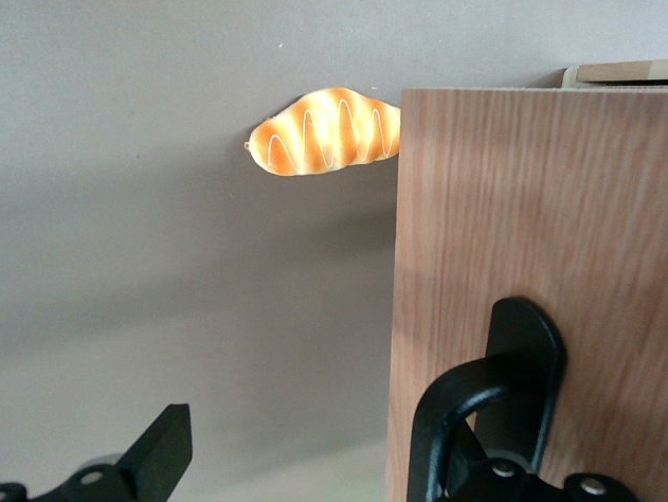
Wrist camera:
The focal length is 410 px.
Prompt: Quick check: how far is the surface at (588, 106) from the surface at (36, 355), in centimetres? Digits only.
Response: 41

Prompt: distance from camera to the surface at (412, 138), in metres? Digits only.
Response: 0.17

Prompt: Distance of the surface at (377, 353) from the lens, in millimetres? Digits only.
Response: 441

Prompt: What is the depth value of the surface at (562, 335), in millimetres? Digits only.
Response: 117

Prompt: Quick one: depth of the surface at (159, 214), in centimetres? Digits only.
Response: 33

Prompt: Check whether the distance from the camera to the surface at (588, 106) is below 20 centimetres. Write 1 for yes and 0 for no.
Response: 1

